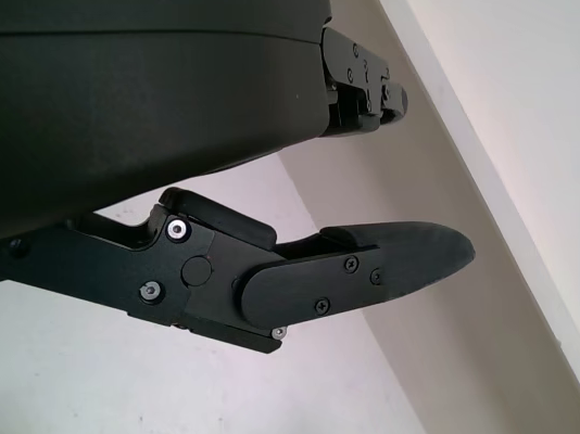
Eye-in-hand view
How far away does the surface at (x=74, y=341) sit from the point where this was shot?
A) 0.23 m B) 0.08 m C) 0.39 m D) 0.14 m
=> A
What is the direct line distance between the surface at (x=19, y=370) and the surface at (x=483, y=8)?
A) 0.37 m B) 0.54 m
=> B
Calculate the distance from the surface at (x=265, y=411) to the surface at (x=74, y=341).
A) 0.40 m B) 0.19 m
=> B
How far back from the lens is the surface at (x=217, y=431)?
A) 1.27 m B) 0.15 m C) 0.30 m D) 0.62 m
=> C
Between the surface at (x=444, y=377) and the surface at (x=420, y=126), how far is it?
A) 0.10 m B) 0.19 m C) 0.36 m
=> C
